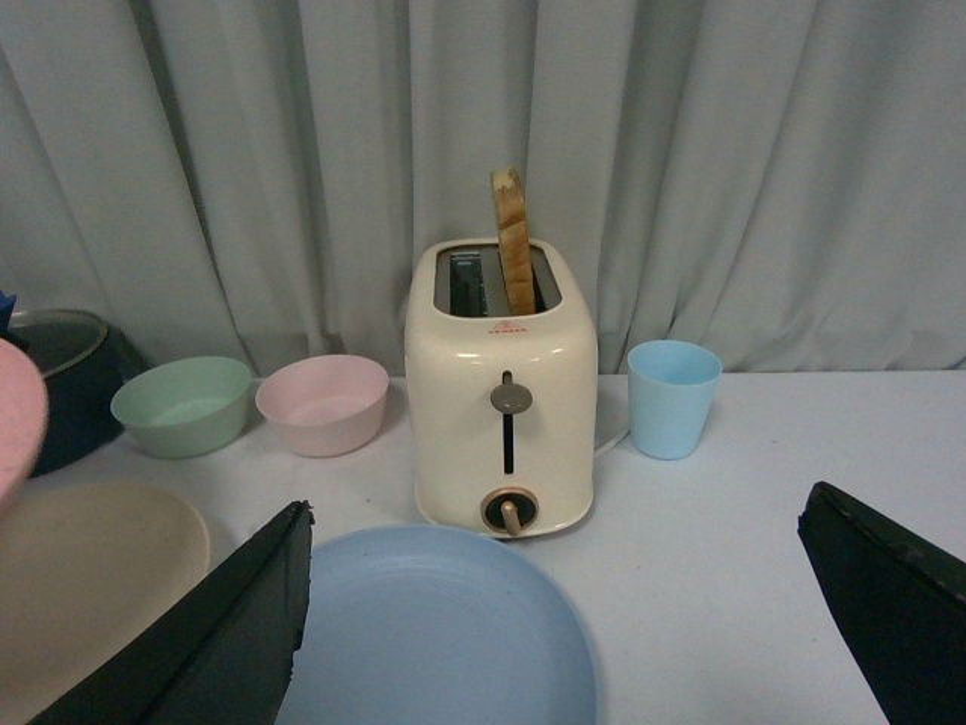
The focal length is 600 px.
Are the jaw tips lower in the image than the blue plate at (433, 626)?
No
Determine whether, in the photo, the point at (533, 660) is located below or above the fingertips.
Below
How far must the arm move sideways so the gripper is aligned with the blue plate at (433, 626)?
3.9 cm to the left
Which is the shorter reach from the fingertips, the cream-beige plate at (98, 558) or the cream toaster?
The cream toaster
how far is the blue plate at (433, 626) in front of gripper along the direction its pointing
Around 16.6 cm
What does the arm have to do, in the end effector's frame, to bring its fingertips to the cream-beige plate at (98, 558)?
28.4 cm to the left / 26.0 cm down / 22.4 cm forward
